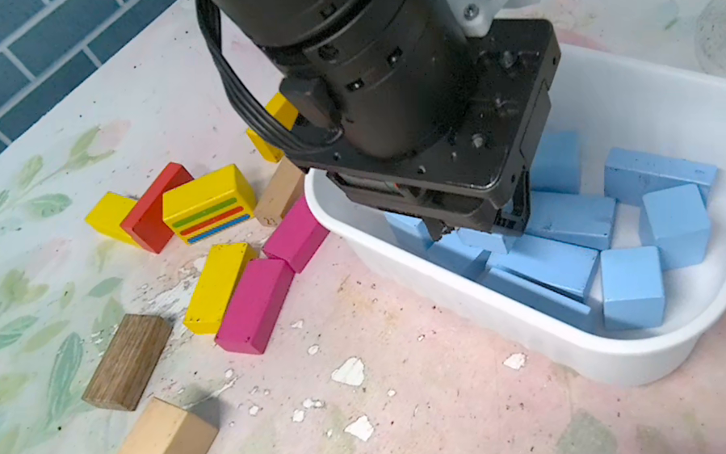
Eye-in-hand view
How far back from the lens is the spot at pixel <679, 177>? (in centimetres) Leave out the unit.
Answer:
29
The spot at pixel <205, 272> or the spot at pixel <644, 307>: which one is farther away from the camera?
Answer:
spot at pixel <205, 272>
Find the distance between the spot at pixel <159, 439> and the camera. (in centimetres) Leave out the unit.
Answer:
32
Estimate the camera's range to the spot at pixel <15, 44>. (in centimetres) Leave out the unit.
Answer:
69
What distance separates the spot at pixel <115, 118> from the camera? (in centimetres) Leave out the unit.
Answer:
61
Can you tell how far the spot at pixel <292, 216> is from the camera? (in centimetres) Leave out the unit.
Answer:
40
